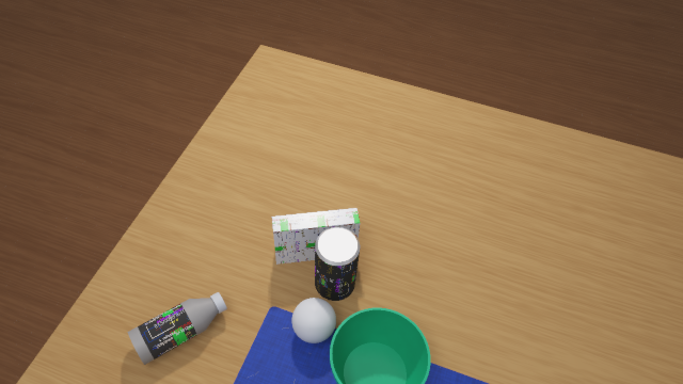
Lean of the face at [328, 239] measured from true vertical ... 89°
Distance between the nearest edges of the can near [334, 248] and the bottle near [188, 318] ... 0.14 m
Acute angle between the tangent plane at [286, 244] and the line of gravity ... 0°
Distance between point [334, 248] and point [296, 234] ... 0.08 m
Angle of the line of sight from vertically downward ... 37°
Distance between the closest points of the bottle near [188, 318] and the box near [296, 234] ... 0.11 m
